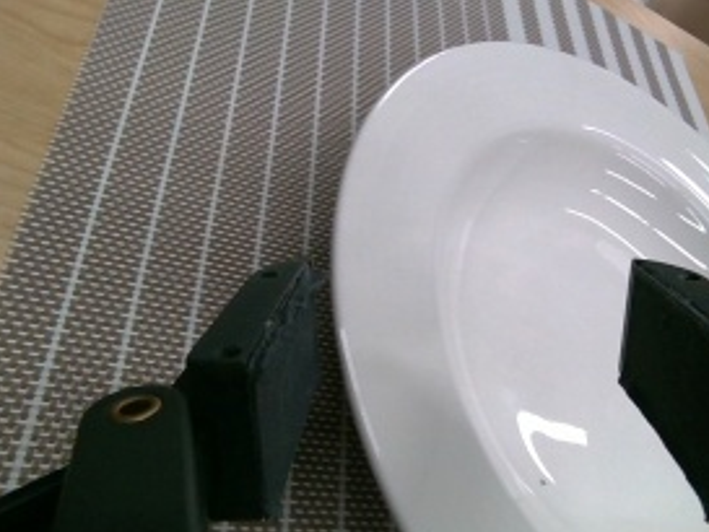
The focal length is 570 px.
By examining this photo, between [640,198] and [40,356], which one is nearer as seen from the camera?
[40,356]

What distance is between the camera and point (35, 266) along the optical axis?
0.128m

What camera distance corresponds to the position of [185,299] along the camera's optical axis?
0.137 m

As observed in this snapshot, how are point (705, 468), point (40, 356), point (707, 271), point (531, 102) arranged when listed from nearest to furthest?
1. point (705, 468)
2. point (40, 356)
3. point (531, 102)
4. point (707, 271)

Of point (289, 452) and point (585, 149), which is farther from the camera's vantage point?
point (585, 149)

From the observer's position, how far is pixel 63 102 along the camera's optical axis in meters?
0.149

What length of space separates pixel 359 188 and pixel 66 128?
75 mm

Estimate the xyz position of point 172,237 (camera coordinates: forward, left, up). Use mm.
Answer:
(143, 43, 7)

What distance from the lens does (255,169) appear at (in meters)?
0.162

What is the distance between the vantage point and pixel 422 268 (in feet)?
0.429

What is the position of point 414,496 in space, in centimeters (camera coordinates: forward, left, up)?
(10.0, -1.1, -4.1)

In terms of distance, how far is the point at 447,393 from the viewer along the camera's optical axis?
11.9 centimetres

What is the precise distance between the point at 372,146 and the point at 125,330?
0.069 meters

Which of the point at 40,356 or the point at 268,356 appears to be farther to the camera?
the point at 40,356

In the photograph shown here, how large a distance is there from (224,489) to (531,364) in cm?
12.1

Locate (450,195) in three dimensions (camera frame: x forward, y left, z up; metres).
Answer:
(0.149, -0.026, 0.019)

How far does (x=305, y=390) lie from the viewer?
100mm

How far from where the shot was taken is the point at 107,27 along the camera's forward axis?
0.164 m

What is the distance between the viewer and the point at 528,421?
0.160 meters

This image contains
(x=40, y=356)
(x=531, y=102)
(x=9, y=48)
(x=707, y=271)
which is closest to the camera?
(x=40, y=356)

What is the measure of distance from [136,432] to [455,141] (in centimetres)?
11.8

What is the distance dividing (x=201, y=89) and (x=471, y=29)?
133mm

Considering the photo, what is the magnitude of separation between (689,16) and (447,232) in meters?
2.200
